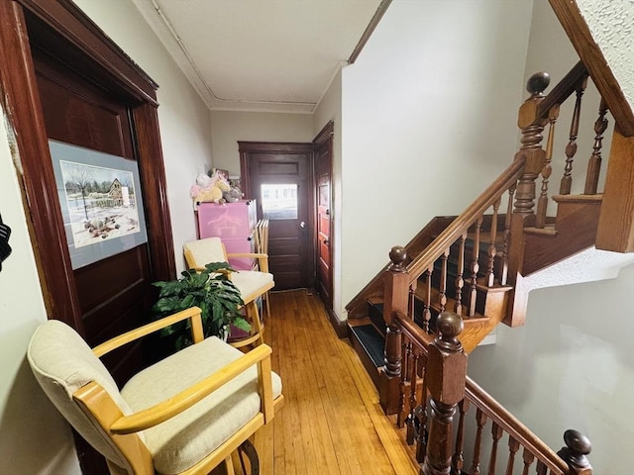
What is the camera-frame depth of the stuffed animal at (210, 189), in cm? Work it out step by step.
Edge pixels: (190, 188), (231, 188)
Real size across the view: about 37.4 cm
Size in the image = 231 - 190 = 41 px
Focal length: about 250 px
Distance = focal length * real size / size in the image = 250 * 37.4 / 41 = 228.0 cm
